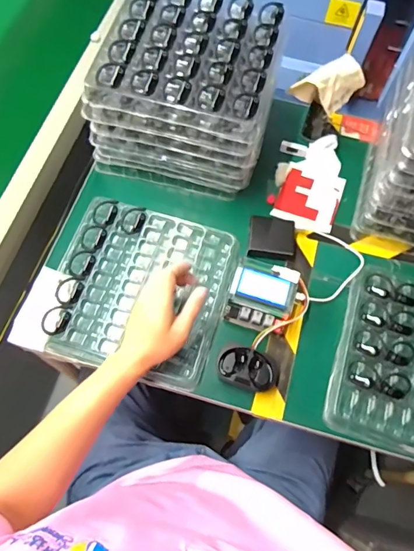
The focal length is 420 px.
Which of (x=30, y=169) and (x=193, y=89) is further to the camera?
(x=30, y=169)

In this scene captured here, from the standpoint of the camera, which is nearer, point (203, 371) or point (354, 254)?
point (203, 371)

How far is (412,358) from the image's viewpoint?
615 mm

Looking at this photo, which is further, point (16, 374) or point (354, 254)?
point (16, 374)

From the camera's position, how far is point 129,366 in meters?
0.54

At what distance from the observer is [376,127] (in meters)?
0.80

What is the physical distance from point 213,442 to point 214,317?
649 mm

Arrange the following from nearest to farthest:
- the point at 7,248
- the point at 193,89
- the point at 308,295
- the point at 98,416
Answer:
the point at 98,416 → the point at 193,89 → the point at 308,295 → the point at 7,248

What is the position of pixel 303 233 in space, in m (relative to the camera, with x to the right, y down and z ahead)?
(0.165, -0.072, 0.721)

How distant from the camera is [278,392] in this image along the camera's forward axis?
60.6 centimetres

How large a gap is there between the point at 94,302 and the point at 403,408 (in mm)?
474

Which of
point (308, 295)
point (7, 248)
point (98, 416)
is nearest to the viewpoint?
point (98, 416)

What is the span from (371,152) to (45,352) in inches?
25.12

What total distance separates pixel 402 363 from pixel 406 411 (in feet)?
0.22

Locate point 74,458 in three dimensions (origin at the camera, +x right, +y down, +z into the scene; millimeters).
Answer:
(-155, 216, 495)

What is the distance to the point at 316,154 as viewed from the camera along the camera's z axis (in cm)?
77.4

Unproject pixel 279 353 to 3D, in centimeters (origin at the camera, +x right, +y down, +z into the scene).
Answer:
(10.8, 11.7, 62.8)

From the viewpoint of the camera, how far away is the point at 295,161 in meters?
0.78

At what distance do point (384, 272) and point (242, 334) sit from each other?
24.9cm

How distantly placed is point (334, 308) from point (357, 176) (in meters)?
0.25

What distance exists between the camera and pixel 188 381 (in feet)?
1.99

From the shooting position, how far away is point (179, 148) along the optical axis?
660 mm

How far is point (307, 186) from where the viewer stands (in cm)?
75.7
